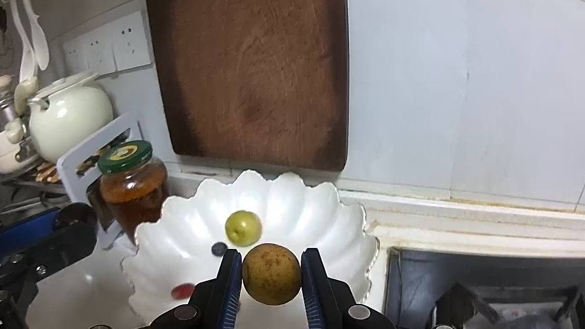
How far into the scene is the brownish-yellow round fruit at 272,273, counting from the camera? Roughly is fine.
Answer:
11 cm
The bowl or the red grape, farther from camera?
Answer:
the bowl
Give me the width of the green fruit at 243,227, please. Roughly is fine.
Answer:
5 cm
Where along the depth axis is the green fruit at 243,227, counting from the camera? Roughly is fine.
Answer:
36 cm
